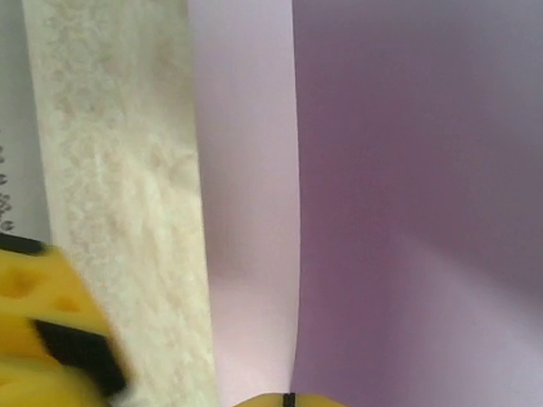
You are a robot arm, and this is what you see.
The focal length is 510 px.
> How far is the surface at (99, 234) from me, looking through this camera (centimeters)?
40.5
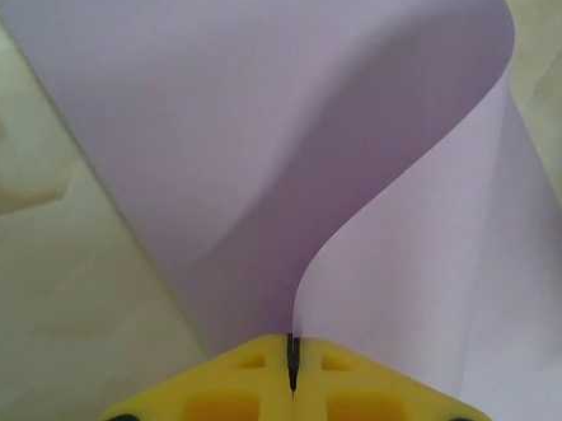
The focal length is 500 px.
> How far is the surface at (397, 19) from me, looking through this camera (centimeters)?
11.7
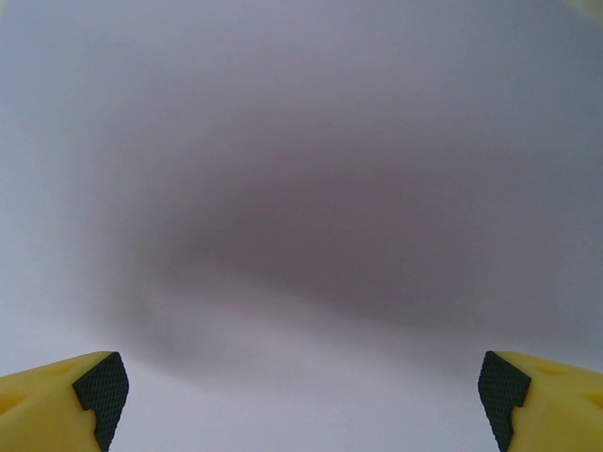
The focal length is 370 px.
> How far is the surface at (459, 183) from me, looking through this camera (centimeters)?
9.9
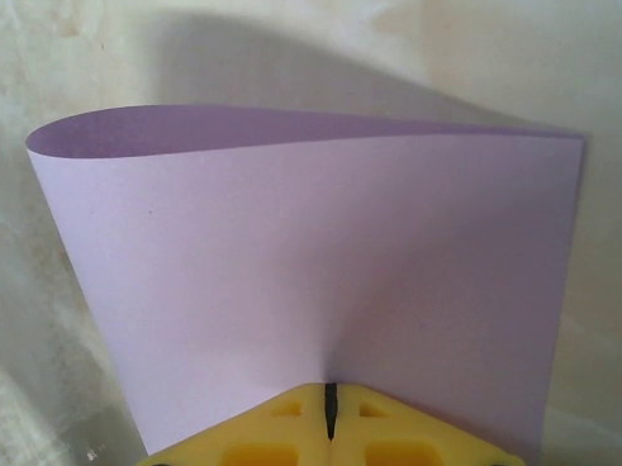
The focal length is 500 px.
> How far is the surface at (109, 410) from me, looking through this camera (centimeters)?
17.6
